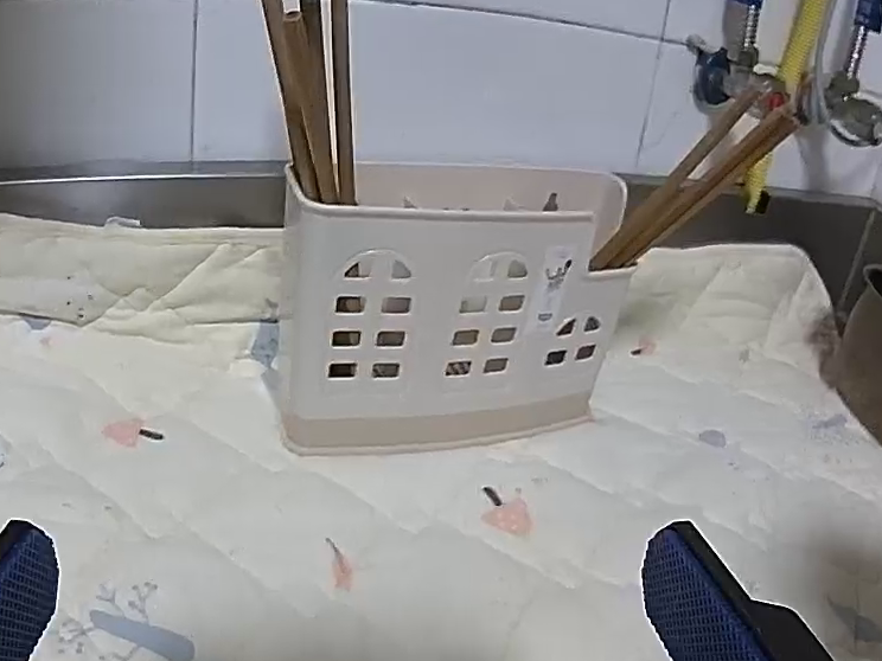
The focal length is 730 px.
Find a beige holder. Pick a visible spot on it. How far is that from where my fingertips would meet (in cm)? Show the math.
Where the fingertips would meet: pixel (348, 513), depth ≈ 13.1 cm
Beige holder: pixel (445, 308), depth ≈ 35.9 cm
Ahead = object depth − fingertip depth = 35.9 − 13.1 = 22.8 cm
Right of the fingertips ≈ 4.7 cm
Down from the fingertips ≈ -4.2 cm
Distance = √(ahead² + right² + down²) = √(22.8² + 4.7² + (-4.2)²) = 23.7 cm
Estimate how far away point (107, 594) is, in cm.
29.1
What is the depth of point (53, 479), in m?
0.34
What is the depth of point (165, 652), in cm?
27.0
